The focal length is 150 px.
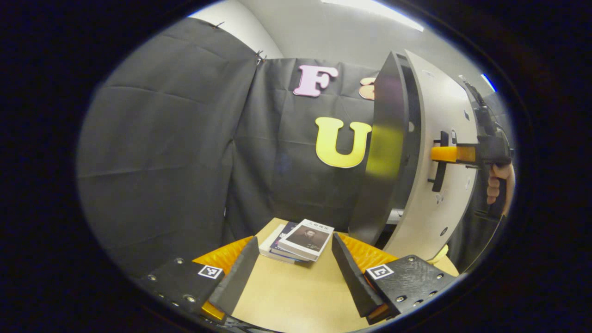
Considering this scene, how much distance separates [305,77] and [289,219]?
913 millimetres

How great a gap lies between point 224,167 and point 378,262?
86.8 cm

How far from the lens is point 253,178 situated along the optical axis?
0.761m

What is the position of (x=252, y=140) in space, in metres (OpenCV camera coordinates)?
(-0.228, -0.171, 0.741)

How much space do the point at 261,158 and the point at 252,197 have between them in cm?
24.1

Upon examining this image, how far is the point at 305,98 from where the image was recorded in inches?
27.69

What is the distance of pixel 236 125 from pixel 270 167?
0.376 m

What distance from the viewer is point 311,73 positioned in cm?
68.3

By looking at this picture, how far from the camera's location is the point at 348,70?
63.7 centimetres

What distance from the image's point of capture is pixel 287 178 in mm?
732

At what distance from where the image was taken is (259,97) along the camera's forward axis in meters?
0.750

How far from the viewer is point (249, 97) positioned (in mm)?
767

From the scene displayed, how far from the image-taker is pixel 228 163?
0.795m

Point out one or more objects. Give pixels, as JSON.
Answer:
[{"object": "cabinet", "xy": [386, 152]}, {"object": "handle", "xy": [439, 162]}, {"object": "table", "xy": [296, 300]}]

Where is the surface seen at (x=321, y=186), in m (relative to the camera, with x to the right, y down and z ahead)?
(0.128, 0.098, 0.730)
